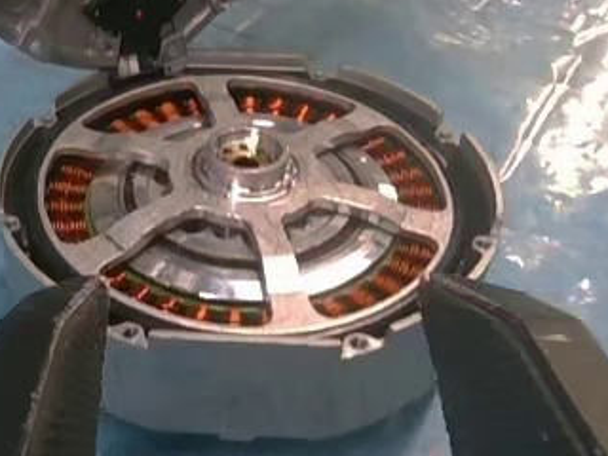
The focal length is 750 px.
the point at <82, 213> depth estimate - 0.134 metres
the point at <208, 84> depth estimate - 0.167 metres
the point at <107, 156> depth estimate - 0.146 metres
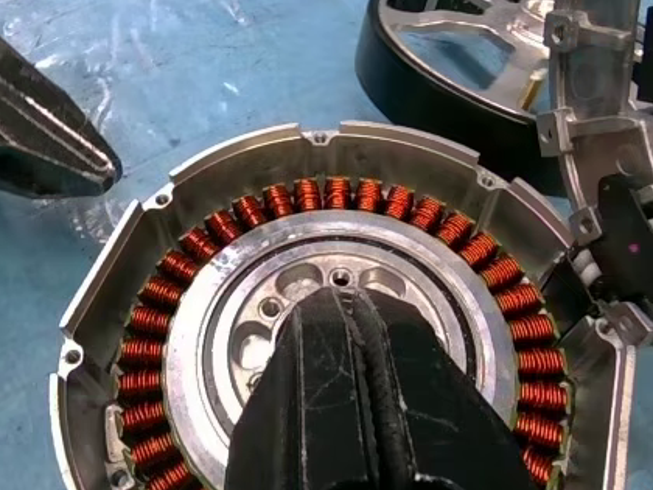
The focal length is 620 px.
the point at <456, 217> depth estimate - 0.125 metres
the point at <296, 56> depth estimate - 0.189 metres
the motor housing at <117, 487> depth estimate - 0.097 metres
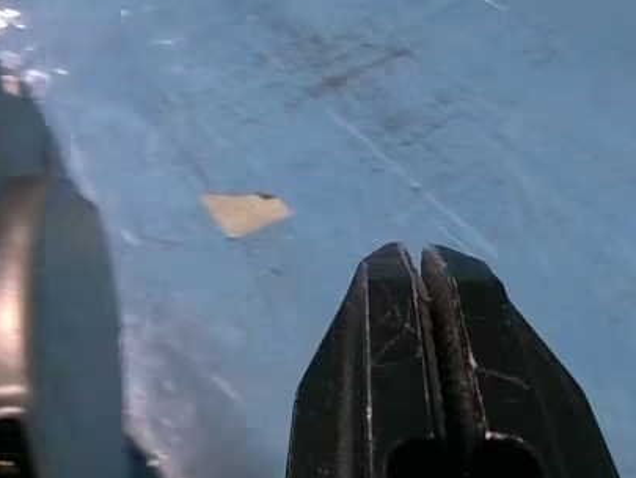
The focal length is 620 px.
the point at <358, 315> depth estimate - 0.077 metres
the point at <198, 101> depth estimate - 0.274 metres
the point at <492, 134> depth estimate - 0.235 metres
